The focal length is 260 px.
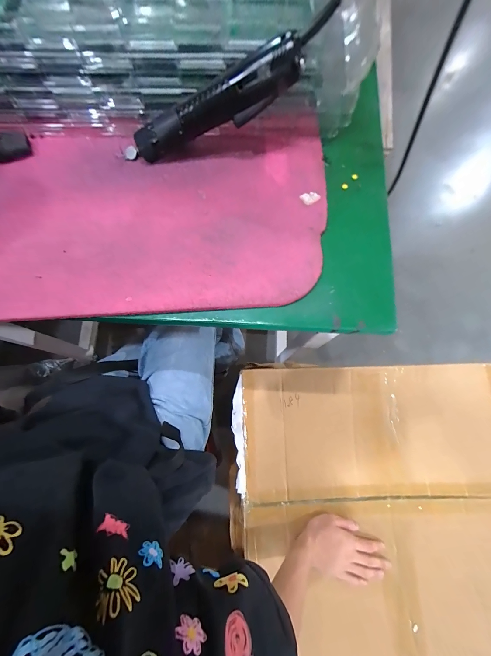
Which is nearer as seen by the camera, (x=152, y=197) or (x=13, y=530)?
(x=13, y=530)

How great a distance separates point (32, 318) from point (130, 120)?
272 millimetres

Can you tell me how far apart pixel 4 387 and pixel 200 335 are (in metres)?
0.719

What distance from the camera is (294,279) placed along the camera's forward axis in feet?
0.991

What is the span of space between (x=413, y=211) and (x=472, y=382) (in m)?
1.142

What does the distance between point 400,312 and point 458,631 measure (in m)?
0.948

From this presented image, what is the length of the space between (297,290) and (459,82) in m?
2.269

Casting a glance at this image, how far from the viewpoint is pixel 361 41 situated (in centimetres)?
24.5

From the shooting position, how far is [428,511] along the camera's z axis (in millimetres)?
488

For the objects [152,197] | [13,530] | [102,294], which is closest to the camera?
[13,530]

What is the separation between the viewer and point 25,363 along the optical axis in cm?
100.9

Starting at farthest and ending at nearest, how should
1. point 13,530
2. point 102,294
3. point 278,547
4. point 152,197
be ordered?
point 278,547
point 152,197
point 102,294
point 13,530

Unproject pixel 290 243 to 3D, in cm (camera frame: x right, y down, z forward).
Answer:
(5.3, -9.7, 31.5)

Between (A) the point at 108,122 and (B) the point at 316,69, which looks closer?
(B) the point at 316,69

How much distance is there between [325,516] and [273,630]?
328 mm

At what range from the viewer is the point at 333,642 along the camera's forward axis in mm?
424

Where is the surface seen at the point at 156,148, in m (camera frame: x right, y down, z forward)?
(-0.108, -0.214, 0.332)

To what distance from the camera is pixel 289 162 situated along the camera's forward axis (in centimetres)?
34.9

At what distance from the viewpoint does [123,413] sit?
0.397 m

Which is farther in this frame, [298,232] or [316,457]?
[316,457]

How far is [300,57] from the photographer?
274 millimetres

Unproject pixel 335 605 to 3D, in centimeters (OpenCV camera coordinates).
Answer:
(17.3, 53.2, 45.9)

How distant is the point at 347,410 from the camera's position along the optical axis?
53.0 centimetres
